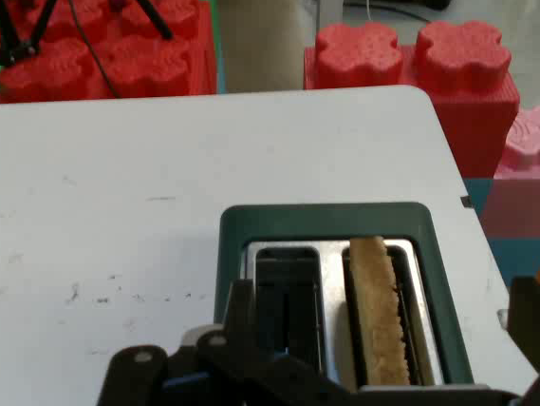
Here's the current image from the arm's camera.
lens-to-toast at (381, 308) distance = 23.7 centimetres
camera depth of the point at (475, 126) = 85.2 centimetres
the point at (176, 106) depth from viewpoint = 69.5 centimetres
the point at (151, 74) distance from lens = 84.5 centimetres
